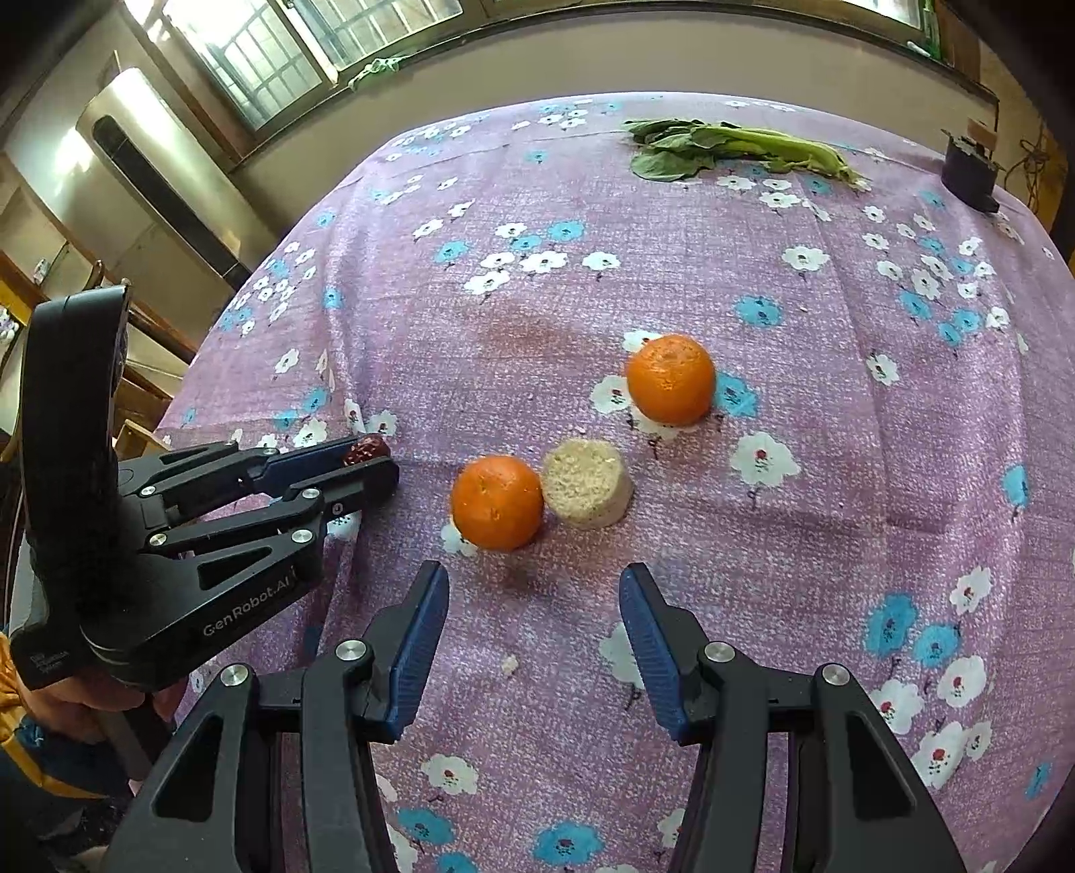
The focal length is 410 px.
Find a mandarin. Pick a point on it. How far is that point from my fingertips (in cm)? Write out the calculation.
Where the fingertips would meet: pixel (535, 577), depth ≈ 12.9 cm
Mandarin: pixel (498, 504), depth ≈ 13.7 cm
Forward = object depth - fingertip depth = 13.7 - 12.9 = 0.8 cm
Right of the fingertips ≈ -1.2 cm
Down from the fingertips ≈ -2.3 cm
Distance = √(forward² + right² + down²) = √(0.8² + (-1.2)² + (-2.3)²) = 2.7 cm
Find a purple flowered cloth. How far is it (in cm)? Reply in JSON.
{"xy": [871, 504], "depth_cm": 11.6}
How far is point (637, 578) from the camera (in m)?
0.106
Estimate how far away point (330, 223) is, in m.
0.371
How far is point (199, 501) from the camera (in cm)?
13.5
